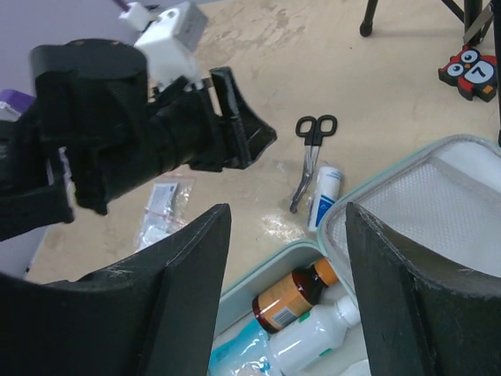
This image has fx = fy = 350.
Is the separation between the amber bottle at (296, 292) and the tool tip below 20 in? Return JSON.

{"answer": true}

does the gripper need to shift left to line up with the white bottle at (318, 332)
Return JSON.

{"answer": false}

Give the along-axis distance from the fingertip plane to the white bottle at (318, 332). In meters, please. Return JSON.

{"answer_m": 0.013}

